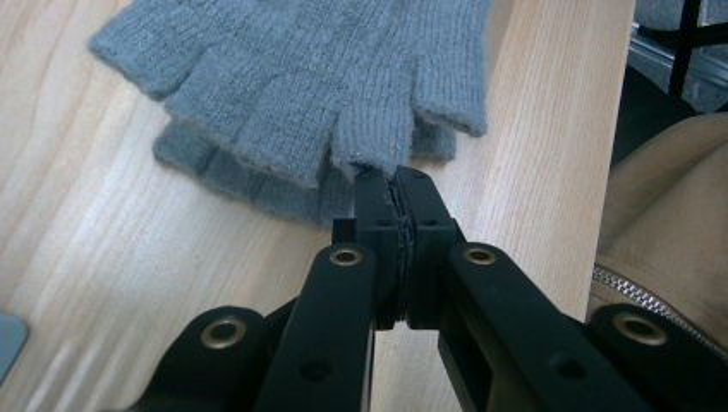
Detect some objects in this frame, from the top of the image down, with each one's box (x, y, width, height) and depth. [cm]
1. gray knit fingerless glove: [91, 0, 395, 187]; 12.8 cm
2. tan jacket: [589, 113, 139, 242]; 18.2 cm
3. gray knit fingerless glove: [155, 120, 300, 105]; 14.5 cm

